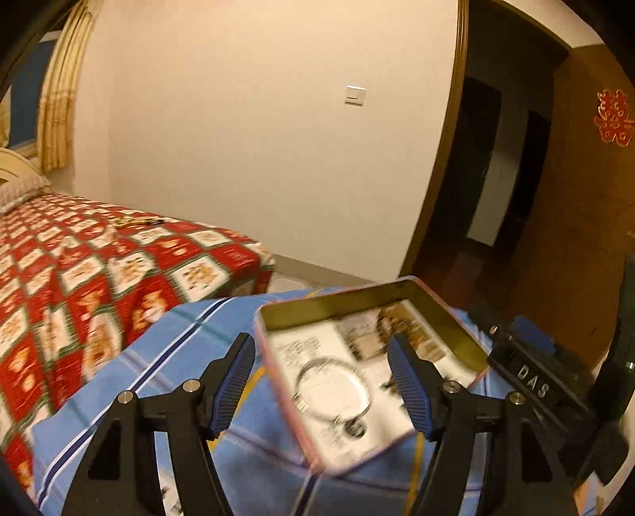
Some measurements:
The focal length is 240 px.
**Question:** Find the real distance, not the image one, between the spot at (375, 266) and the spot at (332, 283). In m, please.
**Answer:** 0.276 metres

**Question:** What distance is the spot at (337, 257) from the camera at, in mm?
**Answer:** 1364 millimetres

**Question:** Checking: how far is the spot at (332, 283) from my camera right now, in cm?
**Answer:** 145.6 centimetres

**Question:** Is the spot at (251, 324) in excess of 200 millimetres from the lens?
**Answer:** yes

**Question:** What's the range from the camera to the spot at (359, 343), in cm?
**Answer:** 24.9 centimetres

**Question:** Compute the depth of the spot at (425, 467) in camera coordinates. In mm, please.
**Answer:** 140 millimetres

